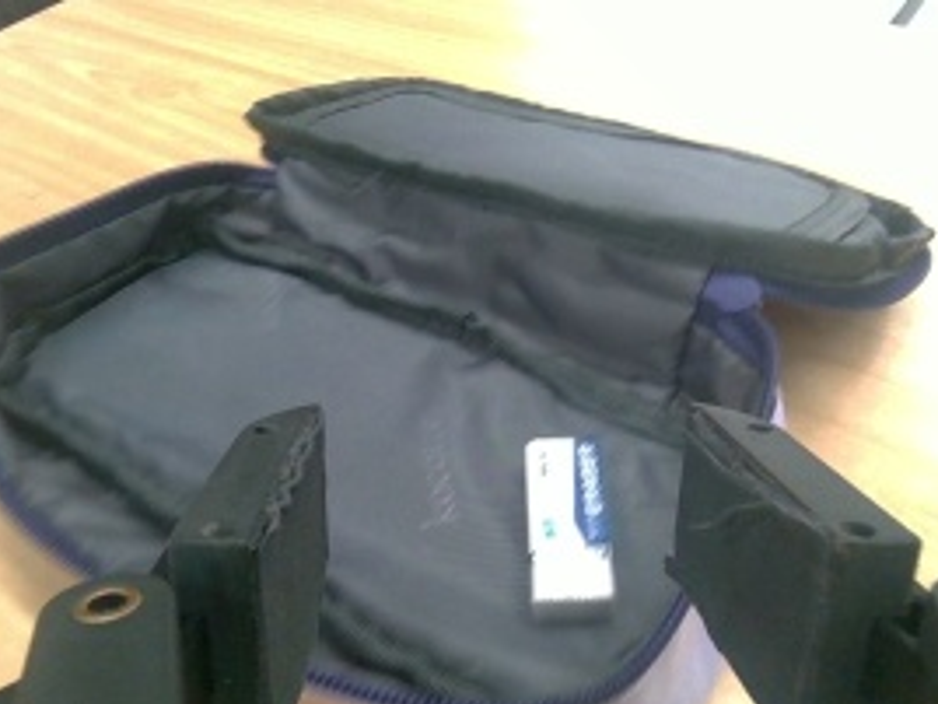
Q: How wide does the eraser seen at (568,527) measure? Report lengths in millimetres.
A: 17 mm
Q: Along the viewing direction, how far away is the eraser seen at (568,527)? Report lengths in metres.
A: 0.169 m
